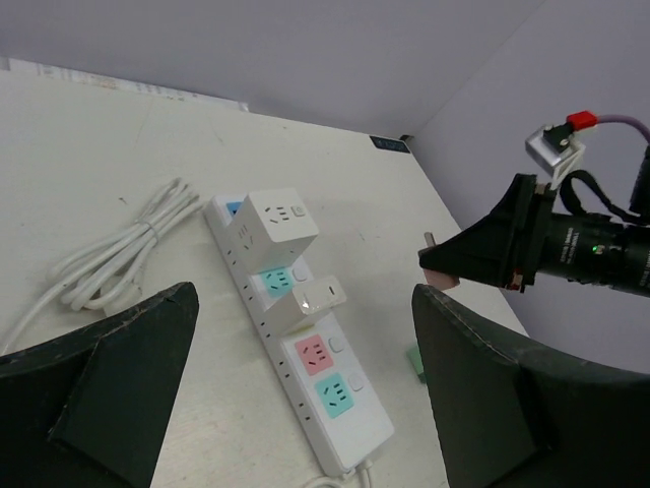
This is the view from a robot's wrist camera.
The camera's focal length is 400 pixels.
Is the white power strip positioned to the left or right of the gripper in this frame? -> right
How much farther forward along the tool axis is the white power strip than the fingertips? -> 2.8 centimeters
